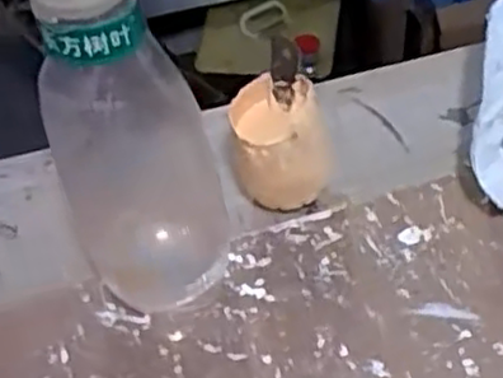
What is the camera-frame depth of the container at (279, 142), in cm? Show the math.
Edges: (268, 73), (269, 210)
Real span across the view ≈ 8.2 cm
Apparent span = √((269 - 268)² + (210 - 73)²) = 137 px
Focal length ≈ 840 px
Distance = focal length · real span / apparent span = 840 · 8.2 / 137 = 50.3 cm
